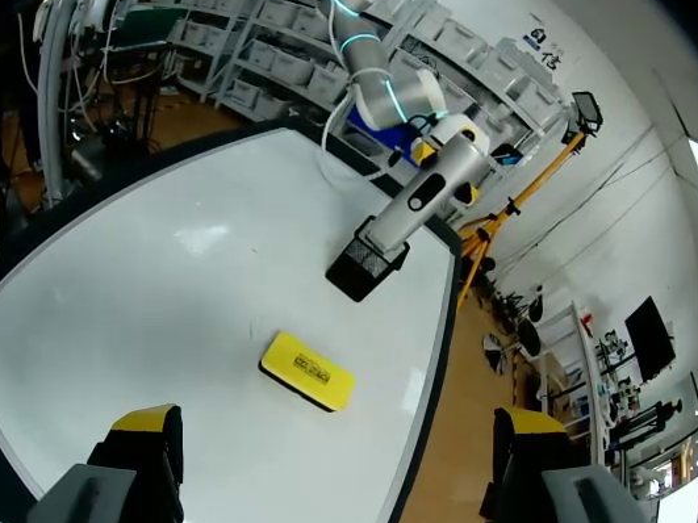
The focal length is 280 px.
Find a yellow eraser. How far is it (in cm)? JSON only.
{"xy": [297, 367], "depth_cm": 30.2}
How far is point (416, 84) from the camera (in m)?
0.415
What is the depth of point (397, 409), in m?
0.360
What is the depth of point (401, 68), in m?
1.273
